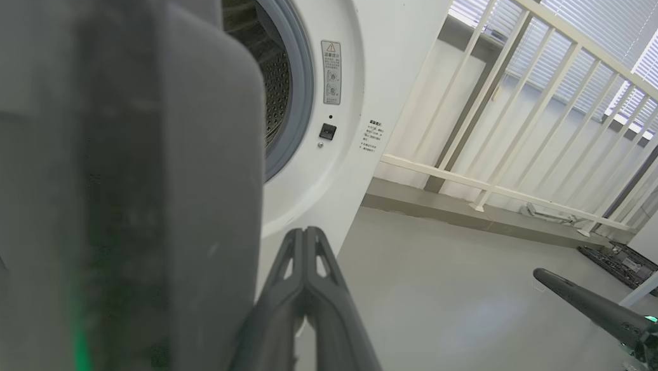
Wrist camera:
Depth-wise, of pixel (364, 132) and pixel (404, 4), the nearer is pixel (404, 4).
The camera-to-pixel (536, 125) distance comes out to 143.0 cm.
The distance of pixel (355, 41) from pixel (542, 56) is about 126.1 cm.
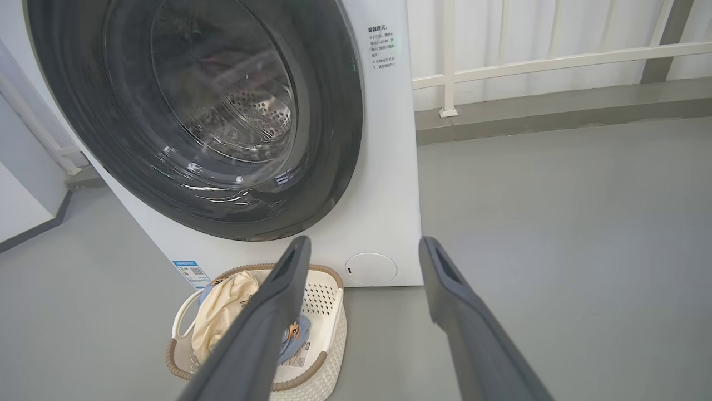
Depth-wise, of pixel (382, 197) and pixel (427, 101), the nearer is pixel (382, 197).
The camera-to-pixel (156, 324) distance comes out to 61.5 cm.
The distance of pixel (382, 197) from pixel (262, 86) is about 23.8 cm.
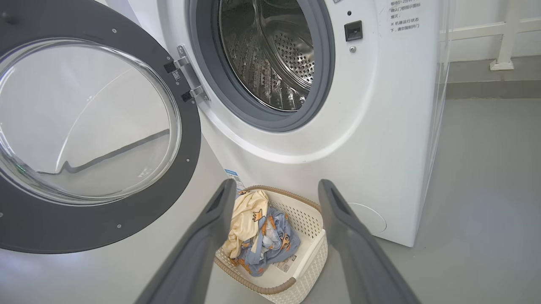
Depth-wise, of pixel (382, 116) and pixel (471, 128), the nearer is pixel (382, 116).
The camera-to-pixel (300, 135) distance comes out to 42.1 cm.
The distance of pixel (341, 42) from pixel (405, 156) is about 18.2 cm.
